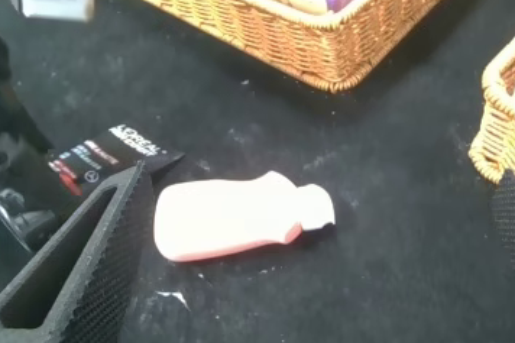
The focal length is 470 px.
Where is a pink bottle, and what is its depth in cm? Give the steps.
Position in the image: (232, 219)
Endpoints: (238, 181), (247, 249)
Apparent size = sqrt((247 - 238)^2 + (249 - 181)^2) = 69 px
Real size ≈ 4.6 cm
Depth = focal length * real size / apparent size = 470 * 4.6 / 69 = 31.3 cm
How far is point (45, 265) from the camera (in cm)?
9.1
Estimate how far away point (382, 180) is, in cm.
32.1
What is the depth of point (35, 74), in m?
0.473
